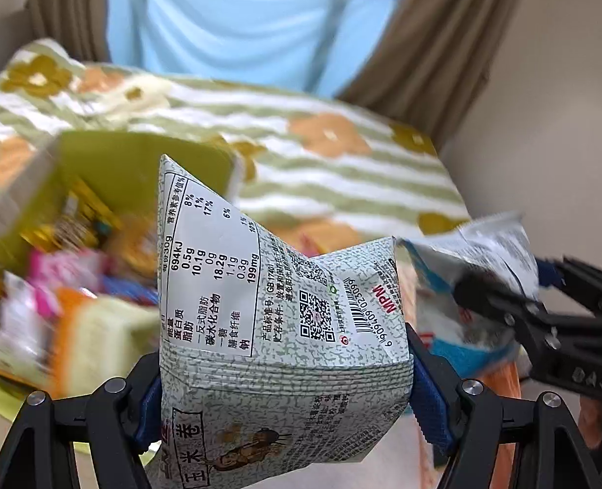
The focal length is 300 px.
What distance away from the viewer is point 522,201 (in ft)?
2.723

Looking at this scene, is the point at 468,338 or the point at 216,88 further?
the point at 216,88

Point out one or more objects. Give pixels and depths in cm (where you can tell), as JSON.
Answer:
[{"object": "grey-speckled snack bag", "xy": [275, 300], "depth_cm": 8.4}, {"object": "green-striped flowered blanket", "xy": [344, 162], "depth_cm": 96.5}, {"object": "green cardboard box", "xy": [138, 162], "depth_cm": 33.6}, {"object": "blue cloth", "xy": [245, 11], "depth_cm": 99.0}, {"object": "white-and-blue snack bag", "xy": [482, 251]}]

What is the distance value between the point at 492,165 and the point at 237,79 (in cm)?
115.1

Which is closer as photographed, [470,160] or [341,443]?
[341,443]

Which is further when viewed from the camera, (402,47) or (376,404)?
(402,47)

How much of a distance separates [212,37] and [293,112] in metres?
0.536

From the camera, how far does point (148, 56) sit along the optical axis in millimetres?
1081

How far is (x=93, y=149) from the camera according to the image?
0.311 meters

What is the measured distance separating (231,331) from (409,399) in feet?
0.221

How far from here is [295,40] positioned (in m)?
1.120

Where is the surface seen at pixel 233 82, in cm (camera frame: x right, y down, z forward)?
(-27.2, -66.8, 110.1)

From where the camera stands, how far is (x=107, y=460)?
0.140 ft

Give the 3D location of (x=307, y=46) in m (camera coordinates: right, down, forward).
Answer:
(0.033, -0.883, 1.144)

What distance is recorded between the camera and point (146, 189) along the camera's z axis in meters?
0.361

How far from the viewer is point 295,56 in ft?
3.844

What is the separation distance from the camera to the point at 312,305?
0.091 meters

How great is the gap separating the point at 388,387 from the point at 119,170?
0.392m
